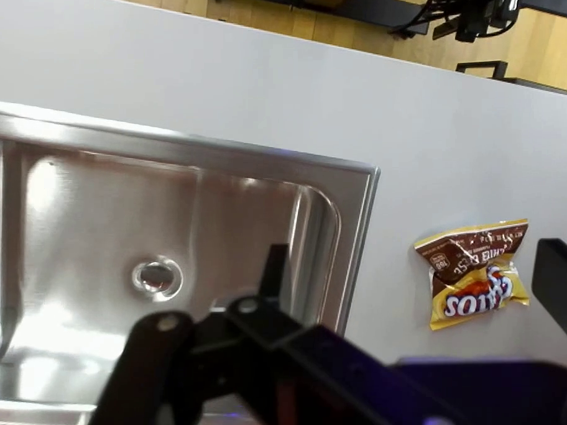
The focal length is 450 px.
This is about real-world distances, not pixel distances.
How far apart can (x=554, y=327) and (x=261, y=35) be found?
49.9 centimetres

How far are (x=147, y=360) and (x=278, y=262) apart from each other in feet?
0.181

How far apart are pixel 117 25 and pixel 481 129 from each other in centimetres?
38.3

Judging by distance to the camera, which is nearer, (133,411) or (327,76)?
(133,411)

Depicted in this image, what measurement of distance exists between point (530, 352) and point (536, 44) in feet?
3.598

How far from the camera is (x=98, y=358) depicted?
2.076ft

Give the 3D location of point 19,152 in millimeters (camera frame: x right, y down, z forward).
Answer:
(-304, -70, 558)

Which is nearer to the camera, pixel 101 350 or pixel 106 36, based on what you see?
pixel 106 36

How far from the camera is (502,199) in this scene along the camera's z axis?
502mm

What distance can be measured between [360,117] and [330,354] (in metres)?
0.410

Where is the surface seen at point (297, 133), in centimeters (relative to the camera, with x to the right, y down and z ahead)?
(1.5, -8.2, 47.4)

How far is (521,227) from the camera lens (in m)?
0.466

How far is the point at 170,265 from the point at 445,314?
36.2cm

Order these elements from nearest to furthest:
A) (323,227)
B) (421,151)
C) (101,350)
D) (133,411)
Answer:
(133,411)
(421,151)
(323,227)
(101,350)

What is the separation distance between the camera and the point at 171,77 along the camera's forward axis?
1.493 ft

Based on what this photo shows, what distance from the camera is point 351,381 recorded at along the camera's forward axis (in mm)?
80

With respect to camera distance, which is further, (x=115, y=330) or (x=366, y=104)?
(x=115, y=330)

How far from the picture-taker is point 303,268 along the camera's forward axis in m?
0.585

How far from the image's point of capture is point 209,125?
1.539 feet

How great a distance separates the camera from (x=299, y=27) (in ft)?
4.171

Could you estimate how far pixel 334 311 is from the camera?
53.2 centimetres

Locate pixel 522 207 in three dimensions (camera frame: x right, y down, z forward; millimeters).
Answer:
(279, -5, 505)

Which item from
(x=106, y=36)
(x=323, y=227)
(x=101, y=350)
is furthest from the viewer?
(x=101, y=350)
